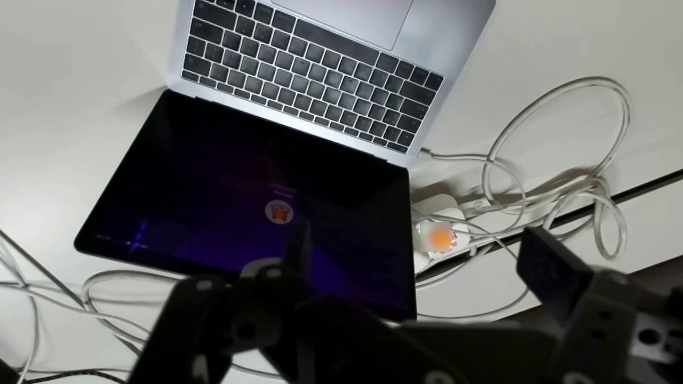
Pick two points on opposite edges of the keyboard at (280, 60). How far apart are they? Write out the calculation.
Real size ~ 27.4 cm
Edge pixels: (189, 29), (427, 111)
Size in pixels = sqrt((427 - 189)**2 + (111 - 29)**2) = 252 px
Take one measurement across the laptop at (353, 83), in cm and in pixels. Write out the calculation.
Real size ~ 31.9 cm
Edge pixels: (167, 83), (454, 83)
Size in pixels = 454 - 167 = 287 px
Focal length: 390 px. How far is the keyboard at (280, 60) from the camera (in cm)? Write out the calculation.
Depth = focal length * real size / size in pixels = 390 * 27.4 / 252 = 42.4 cm
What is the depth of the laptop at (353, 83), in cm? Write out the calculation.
Depth = focal length * real size / size in pixels = 390 * 31.9 / 287 = 43.3 cm
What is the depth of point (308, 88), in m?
0.439
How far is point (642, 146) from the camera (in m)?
0.521
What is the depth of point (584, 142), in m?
0.509
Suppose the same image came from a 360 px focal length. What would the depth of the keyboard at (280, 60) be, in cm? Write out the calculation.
Depth = focal length * real size / size in pixels = 360 * 27.4 / 252 = 39.1 cm
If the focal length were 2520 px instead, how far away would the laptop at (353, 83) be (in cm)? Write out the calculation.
Depth = focal length * real size / size in pixels = 2520 * 31.9 / 287 = 280.1 cm
